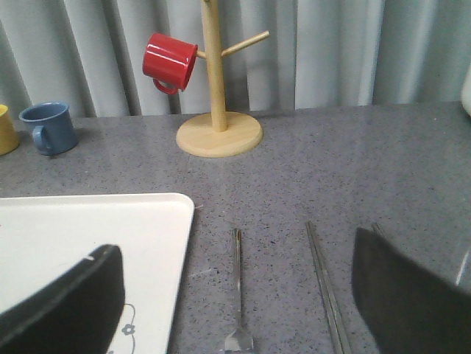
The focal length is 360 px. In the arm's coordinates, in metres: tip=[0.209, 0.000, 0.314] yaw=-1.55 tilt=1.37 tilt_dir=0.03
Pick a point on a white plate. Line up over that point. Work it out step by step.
White plate: pixel (48, 232)
Spot straight below the gripper: below the image
Error right in the image: about -0.247 m
Error up in the image: about 0.251 m
Image right, in the arm's axes = (cos(yaw), sin(yaw)) = (cos(-1.55), sin(-1.55)) = (0.021, -1.000)
Image up, in the arm's axes = (-sin(yaw), cos(yaw)) = (1.000, 0.021)
Move = error right * image right + error up * image up = -0.247 * (0.021, -1.000) + 0.251 * (1.000, 0.021) = (0.246, 0.252) m
New position = tip + move = (0.209, 0.000) + (0.246, 0.252) = (0.455, 0.252) m
Distance to move = sqrt(0.246^2 + 0.252^2) = 0.352 m
Already lined up (within 0.02 m)? 0.352 >= 0.02, so no
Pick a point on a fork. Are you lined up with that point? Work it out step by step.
Fork: pixel (239, 342)
Spot straight below the gripper: below the image
Error right in the image: about -0.020 m
Error up in the image: about 0.105 m
Image right, in the arm's axes = (cos(yaw), sin(yaw)) = (cos(-1.55), sin(-1.55)) = (0.021, -1.000)
Image up, in the arm's axes = (-sin(yaw), cos(yaw)) = (1.000, 0.021)
Move = error right * image right + error up * image up = -0.020 * (0.021, -1.000) + 0.105 * (1.000, 0.021) = (0.105, 0.022) m
New position = tip + move = (0.209, 0.000) + (0.105, 0.022) = (0.314, 0.022) m
Distance to move = sqrt(0.105^2 + 0.022^2) = 0.107 m
Lined up (within 0.02 m)? 0.107 >= 0.02, so no
